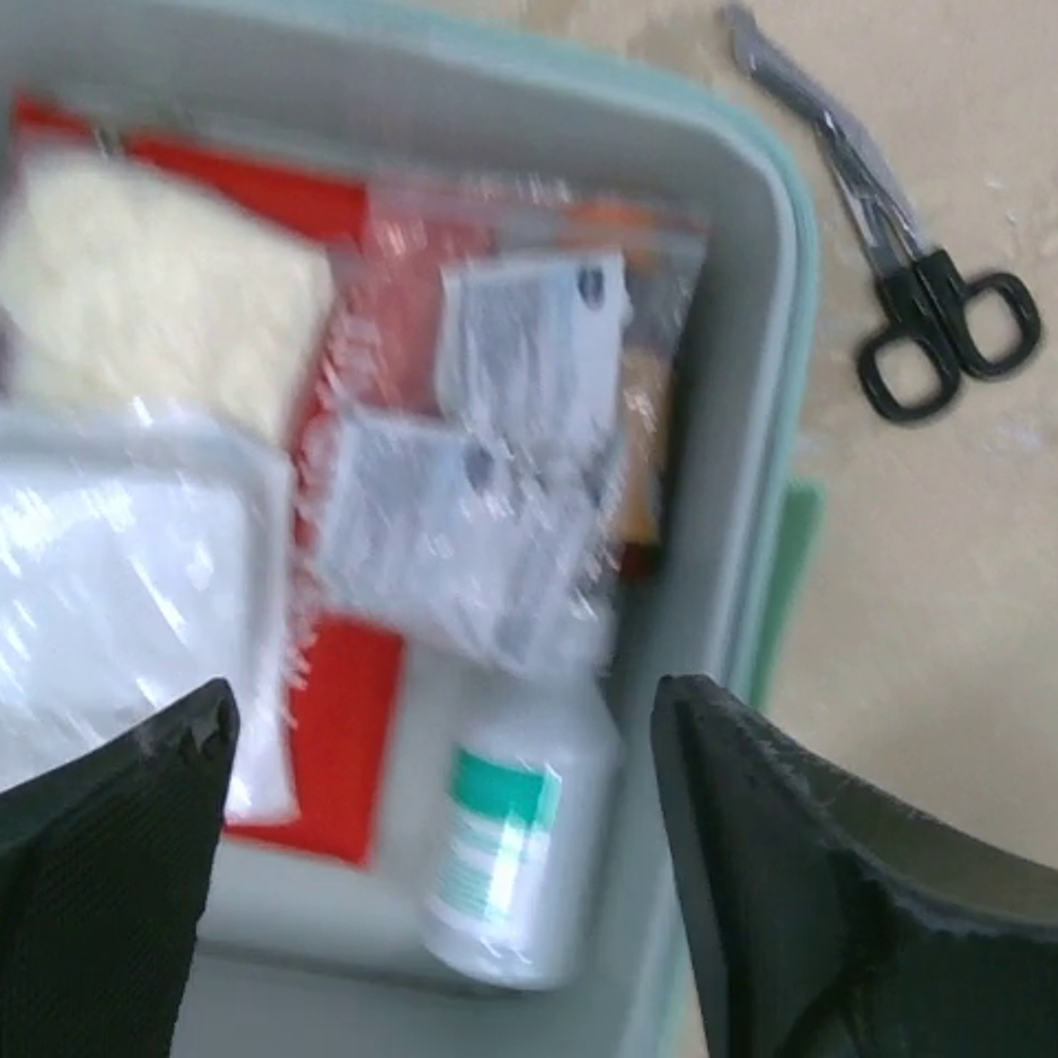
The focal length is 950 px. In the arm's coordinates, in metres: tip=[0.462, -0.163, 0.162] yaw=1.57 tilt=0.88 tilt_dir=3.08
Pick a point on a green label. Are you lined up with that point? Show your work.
Green label: at (508, 794)
Spot straight below the gripper: (456, 653)
Offset right in the image: about 0.013 m
Offset up in the image: about -0.036 m
Image right, in the arm's axes = (cos(yaw), sin(yaw)) = (cos(1.57), sin(1.57)) = (0.001, 1.000)
Image up, in the arm's axes = (-sin(yaw), cos(yaw)) = (-1.000, 0.001)
Move = offset right * image right + offset up * image up = 0.013 * (0.001, 1.000) + (-0.036) * (-1.000, 0.001) = (0.036, 0.013) m
Target = tip + move = (0.462, -0.163) + (0.036, 0.013) = (0.498, -0.150) m
Length of the move = sqrt(0.036^2 + 0.013^2) = 0.038 m
Lined up (within 0.02 m)? 0.038 >= 0.02, so no
